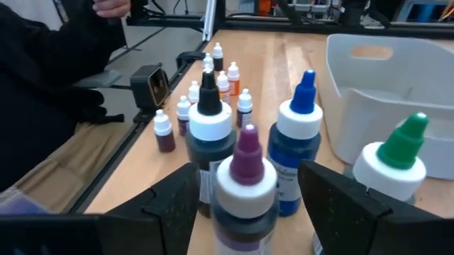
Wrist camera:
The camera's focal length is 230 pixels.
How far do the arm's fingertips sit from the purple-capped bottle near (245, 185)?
Around 1.0 cm, I'd say.
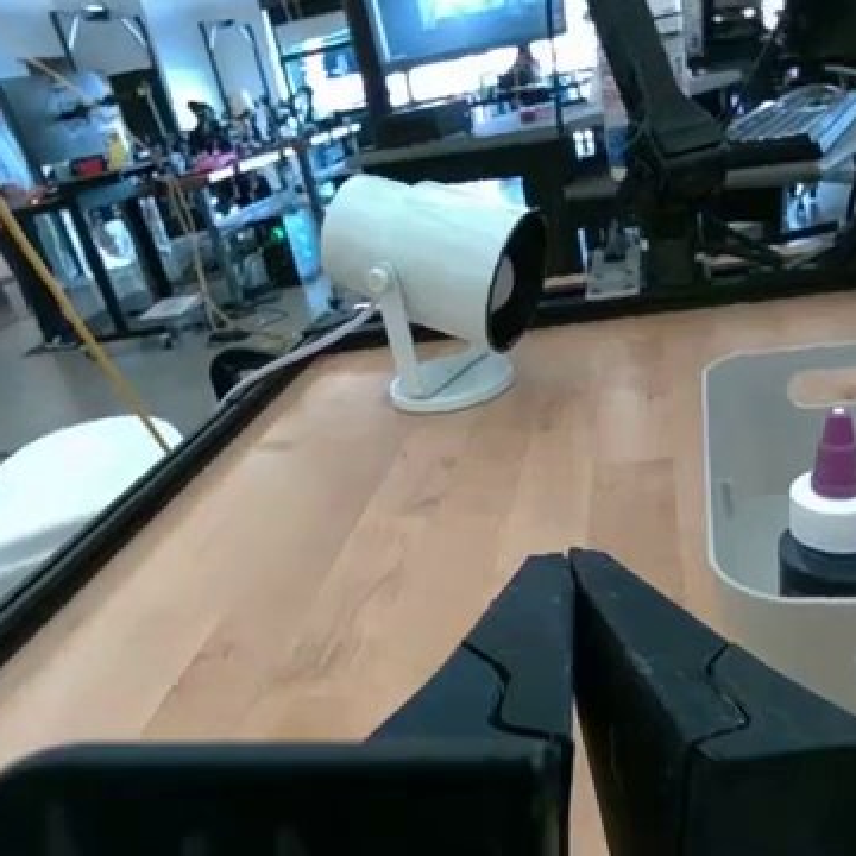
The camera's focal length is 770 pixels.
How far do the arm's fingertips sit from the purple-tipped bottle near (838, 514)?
Around 15.4 cm, I'd say.
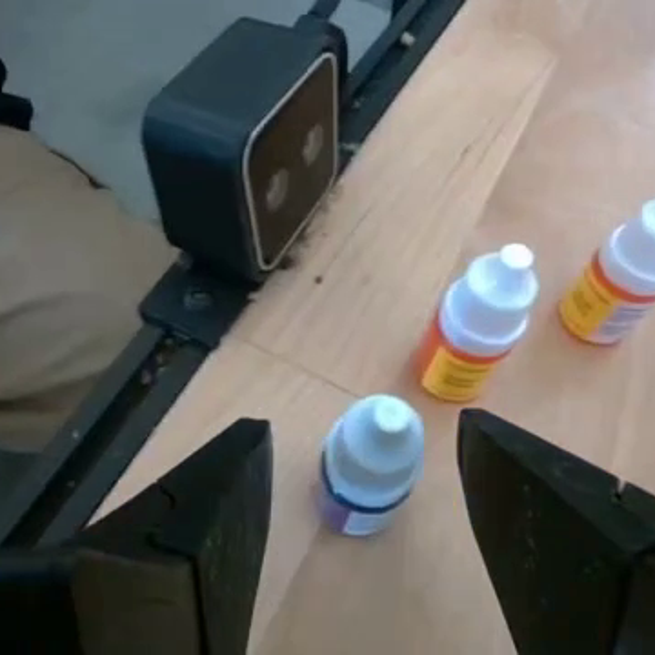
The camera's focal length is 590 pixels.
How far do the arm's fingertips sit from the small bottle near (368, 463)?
Around 0.6 cm, I'd say.
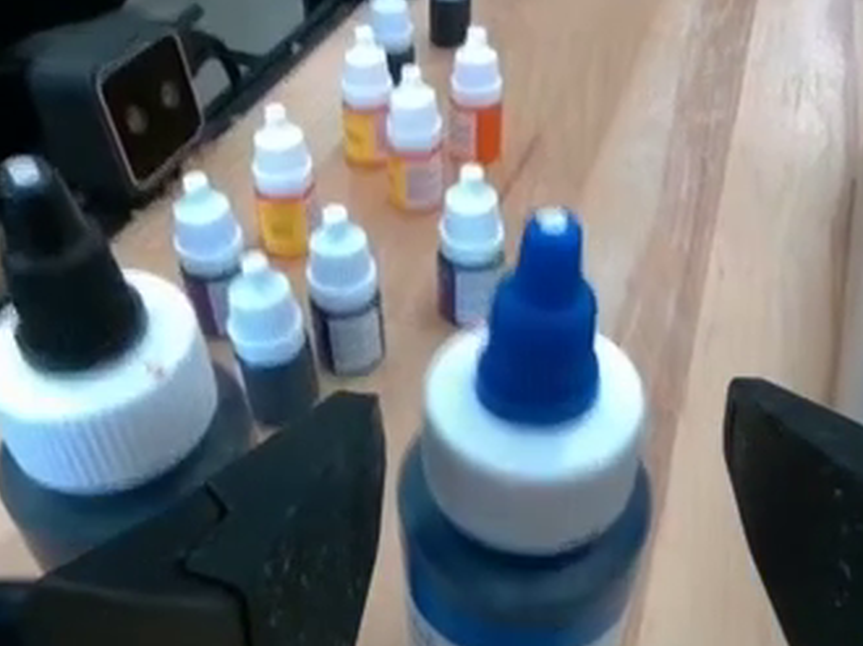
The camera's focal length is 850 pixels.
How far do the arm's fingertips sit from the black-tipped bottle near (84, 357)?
Around 5.9 cm, I'd say.
